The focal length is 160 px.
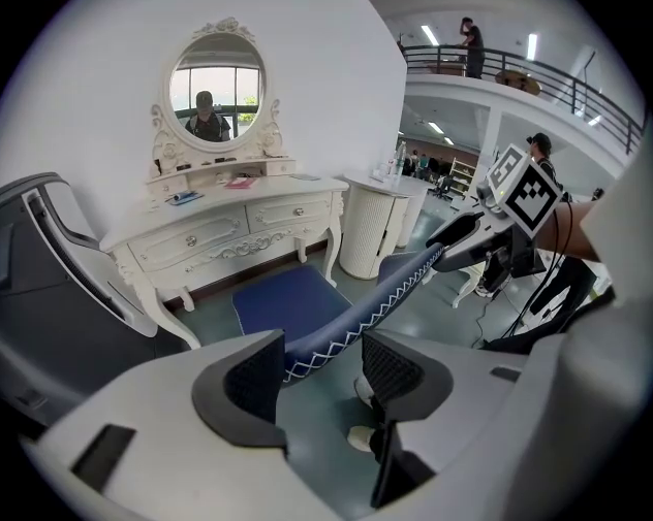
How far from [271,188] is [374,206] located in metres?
0.621

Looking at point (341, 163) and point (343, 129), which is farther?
point (341, 163)

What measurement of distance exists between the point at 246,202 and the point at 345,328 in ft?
1.730

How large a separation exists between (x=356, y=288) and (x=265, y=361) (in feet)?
3.891

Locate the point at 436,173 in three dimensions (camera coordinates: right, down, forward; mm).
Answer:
(4682, -3657, 5297)

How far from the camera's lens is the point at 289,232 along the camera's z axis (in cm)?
65.4

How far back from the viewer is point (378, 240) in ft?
3.417

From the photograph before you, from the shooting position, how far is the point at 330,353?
8.9 centimetres

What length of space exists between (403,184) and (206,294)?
5.500 feet

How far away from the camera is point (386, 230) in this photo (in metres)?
0.994

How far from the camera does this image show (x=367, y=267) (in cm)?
119.4

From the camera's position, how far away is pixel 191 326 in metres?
0.777

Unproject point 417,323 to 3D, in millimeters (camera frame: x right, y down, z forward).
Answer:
(656, 455, 990)

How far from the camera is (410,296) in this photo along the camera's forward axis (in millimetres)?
1174

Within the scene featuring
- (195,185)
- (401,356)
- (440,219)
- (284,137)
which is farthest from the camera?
(440,219)

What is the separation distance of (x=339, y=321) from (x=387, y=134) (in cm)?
190.4

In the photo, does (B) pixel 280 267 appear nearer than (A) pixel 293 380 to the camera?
No

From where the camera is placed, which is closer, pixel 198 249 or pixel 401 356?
pixel 401 356

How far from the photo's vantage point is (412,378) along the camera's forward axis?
5.2cm

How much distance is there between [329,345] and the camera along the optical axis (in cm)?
9.0

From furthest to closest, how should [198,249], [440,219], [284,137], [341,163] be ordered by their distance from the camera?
1. [440,219]
2. [341,163]
3. [284,137]
4. [198,249]

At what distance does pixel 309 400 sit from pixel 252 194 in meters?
0.934

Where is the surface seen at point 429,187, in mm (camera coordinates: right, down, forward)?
(969, -685, 1231)
